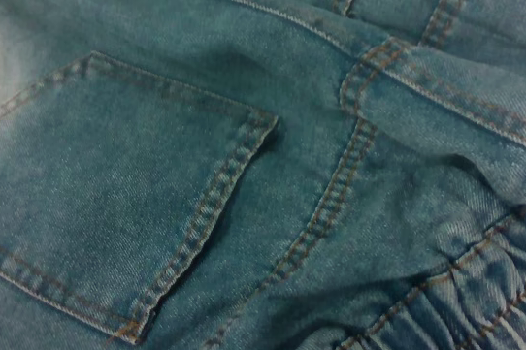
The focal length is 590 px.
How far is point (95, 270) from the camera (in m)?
0.244
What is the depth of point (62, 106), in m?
0.280
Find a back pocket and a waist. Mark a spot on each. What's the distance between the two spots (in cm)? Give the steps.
Back pocket: at (104, 192), depth ≈ 25.7 cm
Waist: at (424, 347), depth ≈ 19.6 cm
Difference in the image plane ≈ 13.0 cm
Depth difference = 25.7 - 19.6 = 6.1 cm
Total distance = √(difference in the image plane² + depth difference²) = √(13.0² + 6.1²) = 14.4 cm
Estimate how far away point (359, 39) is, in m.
0.235
